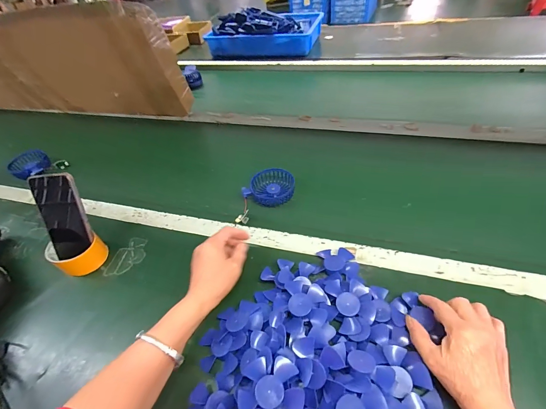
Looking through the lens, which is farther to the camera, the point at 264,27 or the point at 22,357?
the point at 264,27

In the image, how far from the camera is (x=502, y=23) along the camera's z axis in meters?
1.035

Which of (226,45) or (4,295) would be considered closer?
(4,295)

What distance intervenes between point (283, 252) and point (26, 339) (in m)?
0.415

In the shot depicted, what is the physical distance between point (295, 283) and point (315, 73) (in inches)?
35.22

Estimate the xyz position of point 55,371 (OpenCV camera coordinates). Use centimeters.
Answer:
(-30.3, 23.3, 40.1)

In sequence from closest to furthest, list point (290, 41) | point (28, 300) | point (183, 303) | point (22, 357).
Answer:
point (183, 303)
point (22, 357)
point (28, 300)
point (290, 41)

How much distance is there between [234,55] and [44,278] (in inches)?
37.33

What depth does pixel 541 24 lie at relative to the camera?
3.317ft

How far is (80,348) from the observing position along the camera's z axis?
417 mm

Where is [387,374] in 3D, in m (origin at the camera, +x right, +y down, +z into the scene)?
(0.129, 0.191, 0.321)

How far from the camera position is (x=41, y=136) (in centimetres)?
85.9

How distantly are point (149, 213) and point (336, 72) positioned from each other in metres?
0.870

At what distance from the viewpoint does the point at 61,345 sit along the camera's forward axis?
16.67 inches

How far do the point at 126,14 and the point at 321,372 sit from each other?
2.439 feet

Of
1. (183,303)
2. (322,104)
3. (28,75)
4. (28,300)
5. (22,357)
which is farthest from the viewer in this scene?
(322,104)

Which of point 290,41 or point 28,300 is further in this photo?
point 290,41

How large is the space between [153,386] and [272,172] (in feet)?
1.360

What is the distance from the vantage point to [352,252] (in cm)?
47.2

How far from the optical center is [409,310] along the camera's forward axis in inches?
15.28

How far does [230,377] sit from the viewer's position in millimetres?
364

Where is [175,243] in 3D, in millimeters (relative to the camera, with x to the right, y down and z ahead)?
(-180, 72, 530)

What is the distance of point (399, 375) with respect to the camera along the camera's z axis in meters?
0.319
